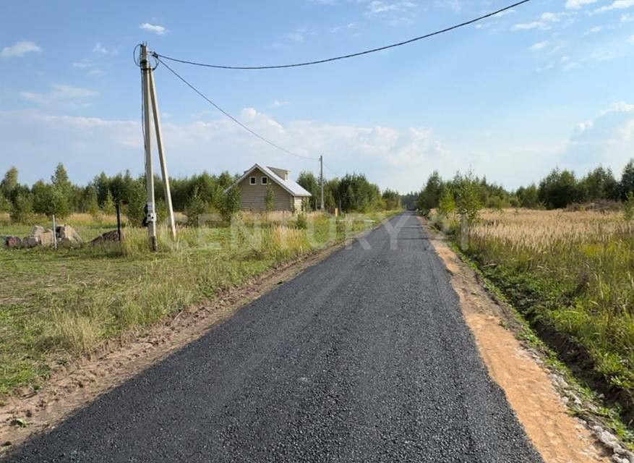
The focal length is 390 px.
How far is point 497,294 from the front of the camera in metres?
8.48

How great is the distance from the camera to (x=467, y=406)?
11.5 ft

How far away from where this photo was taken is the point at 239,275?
9555 millimetres

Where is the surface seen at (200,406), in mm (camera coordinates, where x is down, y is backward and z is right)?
(1562, -3520, -1041)

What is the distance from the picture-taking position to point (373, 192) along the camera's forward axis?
64.2 metres

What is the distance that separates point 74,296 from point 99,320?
2107 mm

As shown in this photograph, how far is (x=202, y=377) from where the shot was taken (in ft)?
13.5

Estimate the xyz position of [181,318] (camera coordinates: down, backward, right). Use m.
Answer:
(1.42, -6.41, -2.20)

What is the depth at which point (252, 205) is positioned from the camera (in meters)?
37.9

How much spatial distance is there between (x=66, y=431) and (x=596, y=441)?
13.9 feet

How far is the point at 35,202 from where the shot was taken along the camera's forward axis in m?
34.0

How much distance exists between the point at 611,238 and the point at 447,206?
1966cm

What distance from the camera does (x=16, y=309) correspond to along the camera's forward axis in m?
6.52

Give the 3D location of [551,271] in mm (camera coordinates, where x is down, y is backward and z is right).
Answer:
(890, -8727, 5194)

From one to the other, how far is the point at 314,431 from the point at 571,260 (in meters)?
8.33

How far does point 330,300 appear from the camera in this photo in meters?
7.30

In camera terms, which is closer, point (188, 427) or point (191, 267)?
point (188, 427)

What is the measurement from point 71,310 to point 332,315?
13.7 feet

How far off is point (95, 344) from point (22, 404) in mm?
1280

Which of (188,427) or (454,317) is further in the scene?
(454,317)

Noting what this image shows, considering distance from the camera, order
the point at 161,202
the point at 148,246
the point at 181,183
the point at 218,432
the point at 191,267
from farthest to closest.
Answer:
the point at 181,183 → the point at 161,202 → the point at 148,246 → the point at 191,267 → the point at 218,432

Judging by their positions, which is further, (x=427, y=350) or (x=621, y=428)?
(x=427, y=350)

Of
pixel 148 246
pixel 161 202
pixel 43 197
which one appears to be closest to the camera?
pixel 148 246
